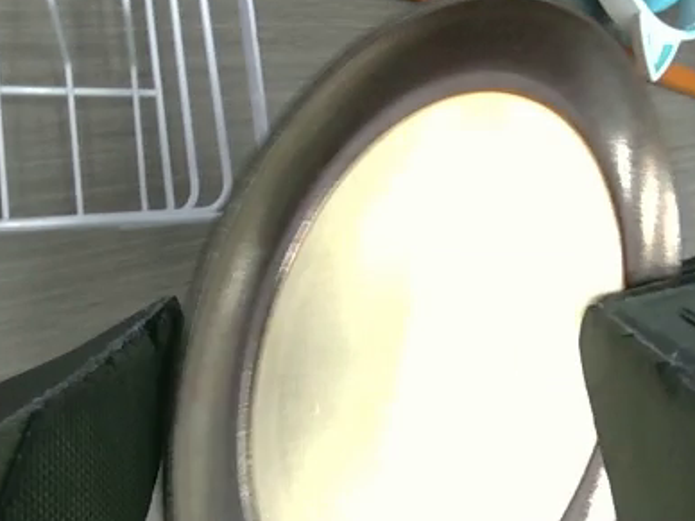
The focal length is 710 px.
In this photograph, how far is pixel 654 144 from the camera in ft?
0.816

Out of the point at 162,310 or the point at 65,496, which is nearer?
the point at 65,496

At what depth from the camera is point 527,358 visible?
0.244 metres

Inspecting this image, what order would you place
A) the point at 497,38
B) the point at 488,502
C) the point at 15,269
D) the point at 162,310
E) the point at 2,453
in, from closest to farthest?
the point at 2,453, the point at 162,310, the point at 497,38, the point at 488,502, the point at 15,269

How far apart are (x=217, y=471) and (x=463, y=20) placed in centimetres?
11.9

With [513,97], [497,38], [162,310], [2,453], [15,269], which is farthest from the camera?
[15,269]

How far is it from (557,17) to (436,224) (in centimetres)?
6.8

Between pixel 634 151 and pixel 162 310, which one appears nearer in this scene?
pixel 162 310

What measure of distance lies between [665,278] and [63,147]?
0.284 metres

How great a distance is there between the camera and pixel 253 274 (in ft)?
0.446

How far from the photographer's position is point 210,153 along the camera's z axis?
15.27 inches

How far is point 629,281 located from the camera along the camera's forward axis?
0.878 ft

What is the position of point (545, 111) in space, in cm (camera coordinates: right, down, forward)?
(6.3, -4.7, 21.7)

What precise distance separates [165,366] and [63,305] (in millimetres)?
226

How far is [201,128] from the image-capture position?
387mm

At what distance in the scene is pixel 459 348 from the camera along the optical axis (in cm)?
22.1

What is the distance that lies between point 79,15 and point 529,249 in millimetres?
266

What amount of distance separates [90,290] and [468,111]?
227mm

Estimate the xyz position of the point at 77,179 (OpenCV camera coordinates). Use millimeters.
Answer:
(-131, -40, 353)

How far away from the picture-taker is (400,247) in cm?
19.4

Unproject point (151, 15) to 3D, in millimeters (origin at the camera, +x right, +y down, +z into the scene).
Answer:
(-104, -131, 379)

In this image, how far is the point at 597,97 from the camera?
22.4cm

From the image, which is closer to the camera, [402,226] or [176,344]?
[176,344]
